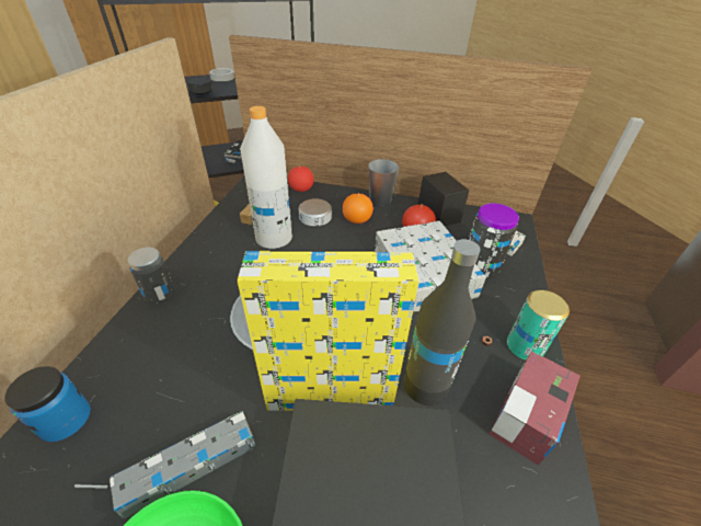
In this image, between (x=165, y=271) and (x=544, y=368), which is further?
(x=165, y=271)

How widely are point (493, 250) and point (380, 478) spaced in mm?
508

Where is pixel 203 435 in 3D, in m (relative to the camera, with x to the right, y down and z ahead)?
(-0.208, 0.243, 0.538)

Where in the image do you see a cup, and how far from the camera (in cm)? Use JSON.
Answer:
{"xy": [382, 181], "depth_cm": 99.2}

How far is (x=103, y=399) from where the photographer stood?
0.612 meters

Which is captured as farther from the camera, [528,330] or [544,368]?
[528,330]

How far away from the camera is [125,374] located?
64.7 cm

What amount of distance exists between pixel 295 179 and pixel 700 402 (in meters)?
1.850

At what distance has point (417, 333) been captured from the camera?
1.784 ft

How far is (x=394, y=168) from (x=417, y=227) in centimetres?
22.6

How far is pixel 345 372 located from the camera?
0.540 m

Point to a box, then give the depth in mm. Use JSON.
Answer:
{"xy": [536, 408], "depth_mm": 541}

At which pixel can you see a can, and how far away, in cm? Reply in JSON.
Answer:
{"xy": [314, 213], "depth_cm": 96.5}

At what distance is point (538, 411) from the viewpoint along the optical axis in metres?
0.537

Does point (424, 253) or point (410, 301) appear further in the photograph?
point (424, 253)

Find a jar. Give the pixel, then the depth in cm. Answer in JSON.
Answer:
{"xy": [493, 236], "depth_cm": 77.4}

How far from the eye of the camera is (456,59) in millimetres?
891

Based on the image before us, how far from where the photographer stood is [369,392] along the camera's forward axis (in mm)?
579

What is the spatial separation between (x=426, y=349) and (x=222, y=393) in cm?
34.2

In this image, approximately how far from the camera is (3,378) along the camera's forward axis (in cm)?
70.7

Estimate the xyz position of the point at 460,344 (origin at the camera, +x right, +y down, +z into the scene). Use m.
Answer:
(0.150, 0.111, 0.519)
